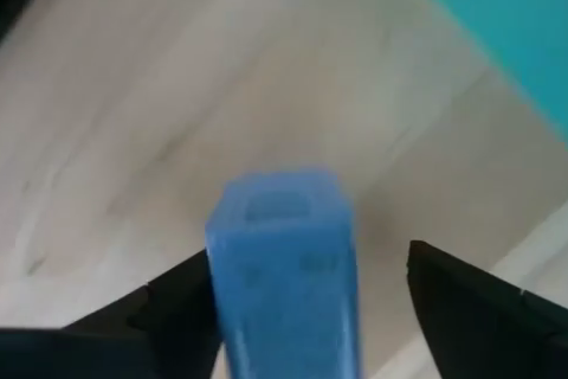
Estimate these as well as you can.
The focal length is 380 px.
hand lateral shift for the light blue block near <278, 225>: left by 1.1 centimeters
